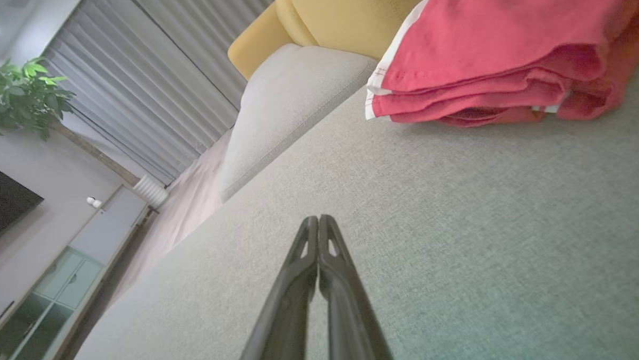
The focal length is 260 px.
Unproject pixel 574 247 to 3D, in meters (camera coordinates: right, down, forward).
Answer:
(0.126, 0.033, 0.123)

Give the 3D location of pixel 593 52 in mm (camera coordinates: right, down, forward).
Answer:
(144, -67, 136)

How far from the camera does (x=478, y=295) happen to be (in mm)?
134

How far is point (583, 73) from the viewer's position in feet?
0.457

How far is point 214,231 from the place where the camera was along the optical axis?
1.290ft

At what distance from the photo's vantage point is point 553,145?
0.530ft

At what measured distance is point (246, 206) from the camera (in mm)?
377

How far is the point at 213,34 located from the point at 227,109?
89.5 centimetres

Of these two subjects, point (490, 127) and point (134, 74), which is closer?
point (490, 127)

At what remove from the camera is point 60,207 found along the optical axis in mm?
2417

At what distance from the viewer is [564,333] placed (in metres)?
0.106

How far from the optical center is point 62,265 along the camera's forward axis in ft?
5.989

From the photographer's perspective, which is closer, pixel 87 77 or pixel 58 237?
pixel 58 237

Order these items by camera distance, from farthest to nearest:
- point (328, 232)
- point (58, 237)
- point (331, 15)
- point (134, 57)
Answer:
point (134, 57) → point (58, 237) → point (331, 15) → point (328, 232)

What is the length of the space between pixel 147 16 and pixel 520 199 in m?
4.073

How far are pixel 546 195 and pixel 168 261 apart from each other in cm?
52.2

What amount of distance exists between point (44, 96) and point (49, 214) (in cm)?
137.4
